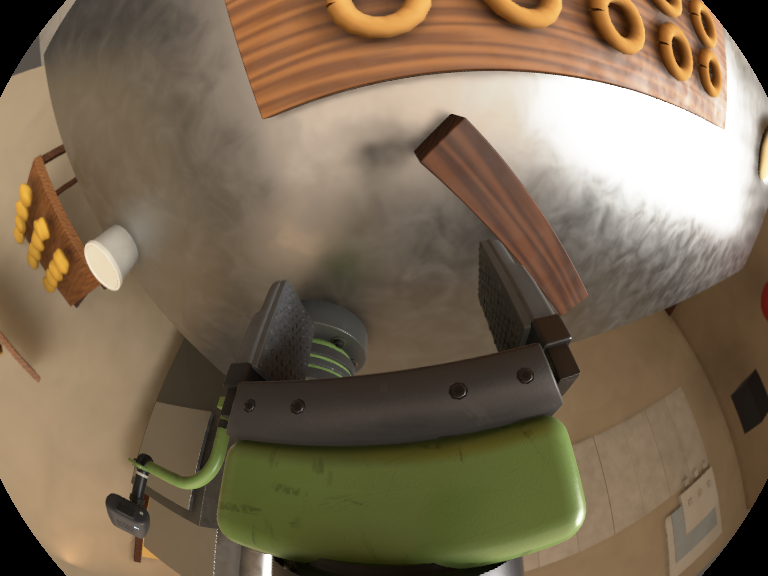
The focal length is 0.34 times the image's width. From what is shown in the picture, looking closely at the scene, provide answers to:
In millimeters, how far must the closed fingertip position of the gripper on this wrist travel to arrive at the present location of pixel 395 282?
240

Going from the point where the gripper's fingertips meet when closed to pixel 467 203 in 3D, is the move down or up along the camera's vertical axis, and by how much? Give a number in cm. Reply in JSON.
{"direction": "up", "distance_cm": 8.4}

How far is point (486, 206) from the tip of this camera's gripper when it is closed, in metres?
0.17

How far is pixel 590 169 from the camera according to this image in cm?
24.1

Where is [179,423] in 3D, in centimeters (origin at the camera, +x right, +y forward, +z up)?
(-92.2, 79.3, -61.1)

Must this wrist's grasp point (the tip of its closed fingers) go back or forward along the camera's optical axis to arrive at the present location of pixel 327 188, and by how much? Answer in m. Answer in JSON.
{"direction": "forward", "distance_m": 0.144}

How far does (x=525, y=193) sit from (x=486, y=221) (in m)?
0.05

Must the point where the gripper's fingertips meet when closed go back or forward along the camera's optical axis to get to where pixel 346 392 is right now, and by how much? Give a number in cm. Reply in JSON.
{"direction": "back", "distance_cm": 6.7}

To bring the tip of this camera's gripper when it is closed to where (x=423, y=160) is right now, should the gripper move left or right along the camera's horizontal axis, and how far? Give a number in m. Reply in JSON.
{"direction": "right", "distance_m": 0.034}

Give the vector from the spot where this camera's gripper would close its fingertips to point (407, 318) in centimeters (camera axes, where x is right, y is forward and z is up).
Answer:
(3.7, 29.1, -5.0)

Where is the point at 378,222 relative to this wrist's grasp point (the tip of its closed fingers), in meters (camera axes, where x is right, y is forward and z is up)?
(-0.008, 0.175, 0.080)

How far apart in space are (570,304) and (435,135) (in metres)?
0.33

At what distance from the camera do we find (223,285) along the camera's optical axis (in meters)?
0.37

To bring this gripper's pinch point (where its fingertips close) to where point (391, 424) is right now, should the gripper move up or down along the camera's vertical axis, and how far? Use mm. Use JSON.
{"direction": "down", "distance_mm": 32}

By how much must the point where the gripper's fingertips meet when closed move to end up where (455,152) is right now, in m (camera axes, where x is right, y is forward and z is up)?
(0.062, 0.072, 0.121)

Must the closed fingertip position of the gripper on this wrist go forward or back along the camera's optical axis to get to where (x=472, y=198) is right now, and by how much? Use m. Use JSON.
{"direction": "forward", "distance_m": 0.102}

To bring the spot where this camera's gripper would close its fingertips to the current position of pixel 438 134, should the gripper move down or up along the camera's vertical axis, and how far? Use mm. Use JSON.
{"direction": "up", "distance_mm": 145}

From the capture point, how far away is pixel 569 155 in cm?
23.4

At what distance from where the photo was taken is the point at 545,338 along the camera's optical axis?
0.219ft

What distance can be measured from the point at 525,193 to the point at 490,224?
0.169ft
